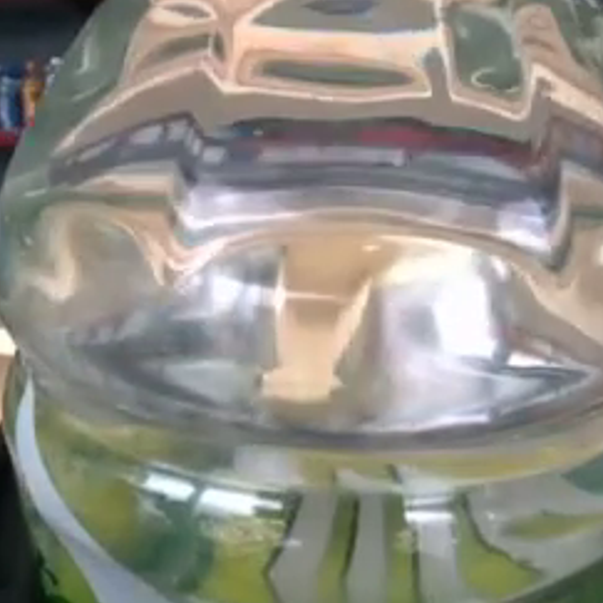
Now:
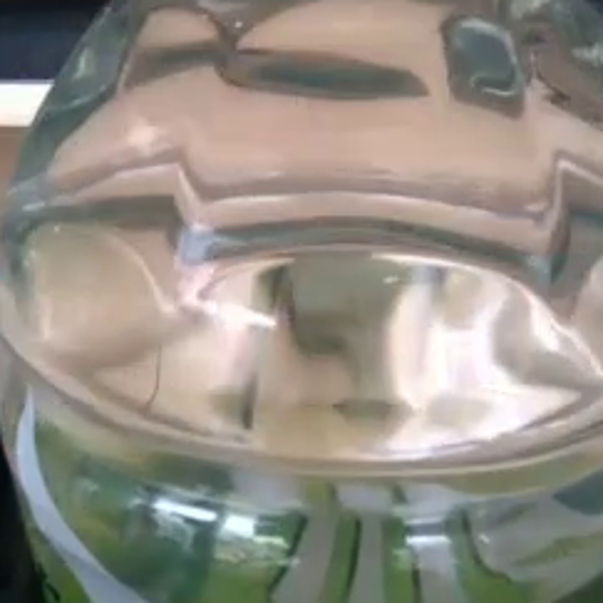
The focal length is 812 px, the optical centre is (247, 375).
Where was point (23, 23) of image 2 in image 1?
out of view
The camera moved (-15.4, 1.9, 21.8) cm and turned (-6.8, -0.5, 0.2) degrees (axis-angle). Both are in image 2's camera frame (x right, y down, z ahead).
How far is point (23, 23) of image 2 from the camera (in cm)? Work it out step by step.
Match in image 1: out of view, so can't triangulate
Depth ≈ 193.7 cm
